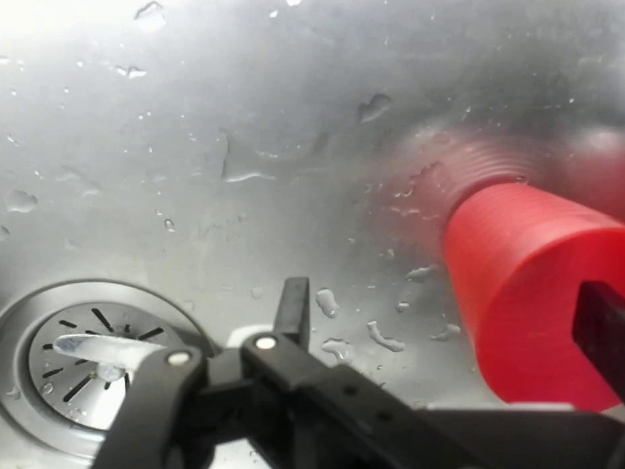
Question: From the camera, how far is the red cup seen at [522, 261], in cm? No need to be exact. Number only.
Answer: 16

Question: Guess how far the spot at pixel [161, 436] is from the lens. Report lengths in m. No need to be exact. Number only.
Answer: 0.09

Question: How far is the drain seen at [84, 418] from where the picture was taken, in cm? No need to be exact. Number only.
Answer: 28

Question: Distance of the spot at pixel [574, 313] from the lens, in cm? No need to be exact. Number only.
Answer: 16

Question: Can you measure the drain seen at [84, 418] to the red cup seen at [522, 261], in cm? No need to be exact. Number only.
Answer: 25

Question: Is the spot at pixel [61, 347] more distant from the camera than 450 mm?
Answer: no

